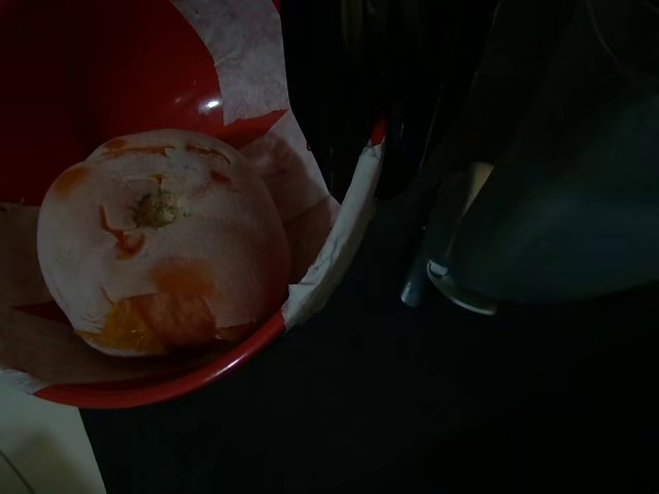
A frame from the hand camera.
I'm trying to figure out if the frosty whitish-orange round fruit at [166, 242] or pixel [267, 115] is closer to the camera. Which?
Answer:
frosty whitish-orange round fruit at [166, 242]
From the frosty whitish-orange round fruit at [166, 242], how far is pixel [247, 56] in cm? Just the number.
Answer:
8.6
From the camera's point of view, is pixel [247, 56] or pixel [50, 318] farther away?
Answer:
pixel [247, 56]
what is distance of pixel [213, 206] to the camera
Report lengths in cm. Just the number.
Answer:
11.7
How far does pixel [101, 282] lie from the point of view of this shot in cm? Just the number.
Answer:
10.9
